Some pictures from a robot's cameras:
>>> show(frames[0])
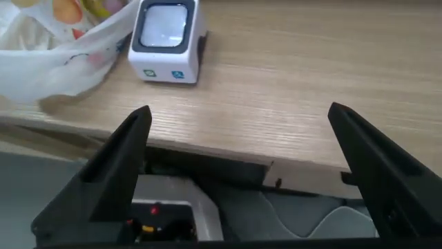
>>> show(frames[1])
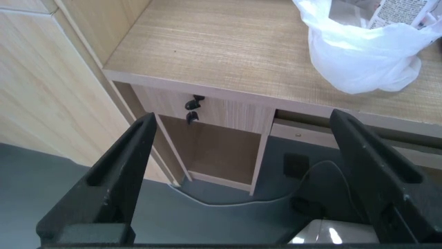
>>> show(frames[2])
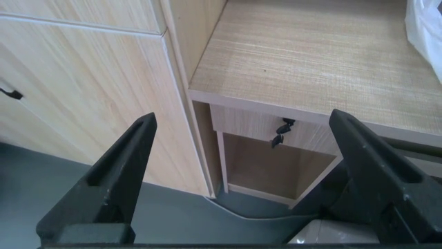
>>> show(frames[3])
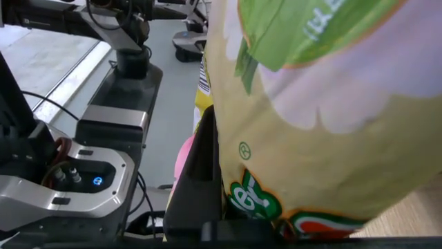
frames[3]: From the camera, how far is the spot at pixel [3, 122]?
29.7 centimetres

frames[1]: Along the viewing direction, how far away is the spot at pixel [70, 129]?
59.3 centimetres

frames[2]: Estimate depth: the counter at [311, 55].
36.5 centimetres

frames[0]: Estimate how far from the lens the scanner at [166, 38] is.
29.4 centimetres

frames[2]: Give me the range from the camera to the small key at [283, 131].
35.4 centimetres

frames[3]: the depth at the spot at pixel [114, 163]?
42.9 centimetres

